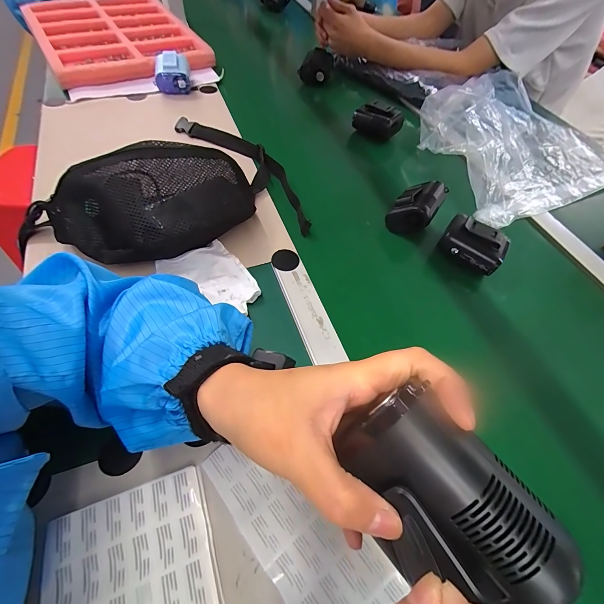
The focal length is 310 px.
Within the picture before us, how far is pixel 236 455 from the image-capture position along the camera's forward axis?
287 mm

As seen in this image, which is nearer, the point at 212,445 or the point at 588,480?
the point at 212,445

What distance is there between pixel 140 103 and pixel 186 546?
800mm

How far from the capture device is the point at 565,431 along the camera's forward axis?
0.433 m

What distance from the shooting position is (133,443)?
21.4cm

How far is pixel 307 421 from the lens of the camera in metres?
0.142

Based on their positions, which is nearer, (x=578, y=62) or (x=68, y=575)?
(x=68, y=575)

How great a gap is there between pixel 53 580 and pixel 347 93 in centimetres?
99.8

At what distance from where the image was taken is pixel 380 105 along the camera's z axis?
0.621 meters

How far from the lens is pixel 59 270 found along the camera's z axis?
278mm

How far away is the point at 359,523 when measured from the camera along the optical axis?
0.115 metres

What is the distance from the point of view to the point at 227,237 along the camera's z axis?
46.0 centimetres

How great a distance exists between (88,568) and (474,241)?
52.8 cm

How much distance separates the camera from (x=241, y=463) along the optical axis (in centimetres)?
28.4

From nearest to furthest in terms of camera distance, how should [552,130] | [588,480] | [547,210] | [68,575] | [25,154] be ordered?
1. [68,575]
2. [588,480]
3. [547,210]
4. [552,130]
5. [25,154]

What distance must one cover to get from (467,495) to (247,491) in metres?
0.219

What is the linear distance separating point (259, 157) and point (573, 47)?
3.011 feet

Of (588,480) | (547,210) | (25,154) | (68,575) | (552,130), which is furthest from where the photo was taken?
(25,154)

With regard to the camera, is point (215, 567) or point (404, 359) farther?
point (215, 567)

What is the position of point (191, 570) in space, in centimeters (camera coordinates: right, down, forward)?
(-8.5, 20.6, 23.8)

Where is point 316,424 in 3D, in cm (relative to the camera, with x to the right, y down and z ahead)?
(0.7, 5.6, 14.1)

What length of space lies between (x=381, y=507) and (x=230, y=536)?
0.207 meters

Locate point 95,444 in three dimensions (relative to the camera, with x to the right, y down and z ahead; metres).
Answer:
(-0.192, 0.133, 0.290)
